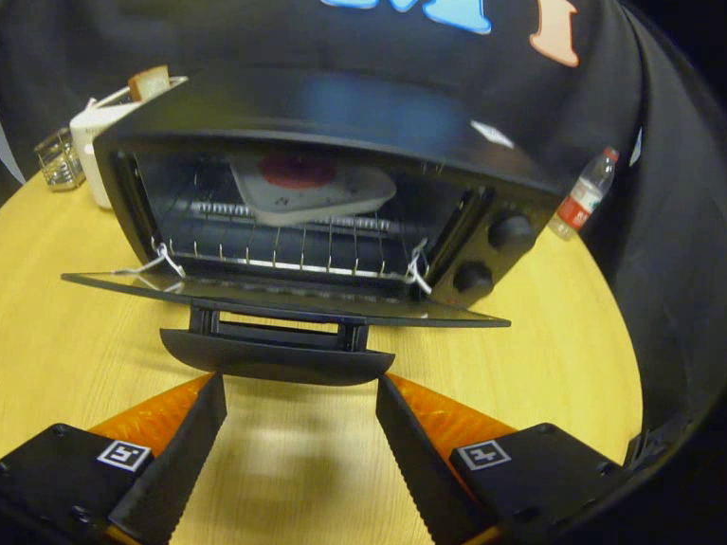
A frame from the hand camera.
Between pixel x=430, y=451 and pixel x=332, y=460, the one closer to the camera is pixel x=430, y=451.
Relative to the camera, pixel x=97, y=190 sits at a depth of 267 mm.
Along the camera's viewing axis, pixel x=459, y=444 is 85 mm out.
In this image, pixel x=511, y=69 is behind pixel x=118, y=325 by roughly 284 mm.
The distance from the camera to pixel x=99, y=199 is 280 mm.
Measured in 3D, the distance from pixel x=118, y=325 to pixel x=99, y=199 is 238 mm.
